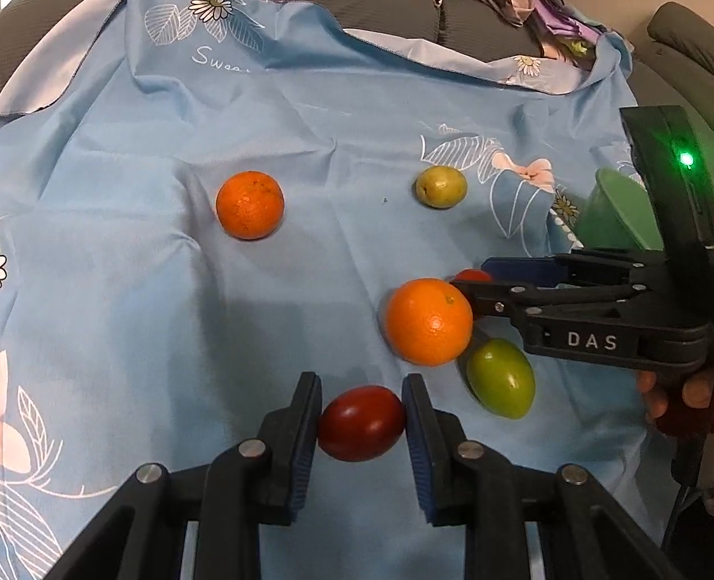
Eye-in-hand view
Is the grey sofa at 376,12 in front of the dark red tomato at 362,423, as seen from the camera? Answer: No
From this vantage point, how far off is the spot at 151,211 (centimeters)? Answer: 16cm
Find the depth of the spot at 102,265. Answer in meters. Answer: 0.15m
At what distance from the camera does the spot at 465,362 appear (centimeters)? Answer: 19cm
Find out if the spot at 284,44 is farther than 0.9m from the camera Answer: No
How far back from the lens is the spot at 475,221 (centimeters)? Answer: 28cm
